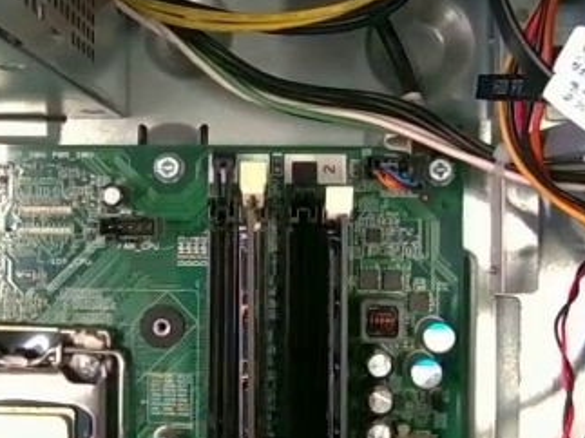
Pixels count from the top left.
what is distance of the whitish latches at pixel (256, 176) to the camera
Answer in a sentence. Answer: I'd say 7.2 inches.
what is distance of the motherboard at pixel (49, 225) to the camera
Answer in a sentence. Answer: I'd say 7.5 inches.
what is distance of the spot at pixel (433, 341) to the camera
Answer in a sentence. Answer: I'd say 7.4 inches.
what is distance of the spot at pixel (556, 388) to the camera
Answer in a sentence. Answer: I'd say 8.4 inches.
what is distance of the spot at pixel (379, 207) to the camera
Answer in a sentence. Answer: I'd say 7.7 inches.
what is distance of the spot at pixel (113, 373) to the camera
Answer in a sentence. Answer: I'd say 7.5 inches.
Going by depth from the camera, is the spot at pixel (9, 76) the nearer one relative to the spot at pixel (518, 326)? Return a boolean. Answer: True
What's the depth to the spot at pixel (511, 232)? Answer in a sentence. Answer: It's about 8.1 inches away.
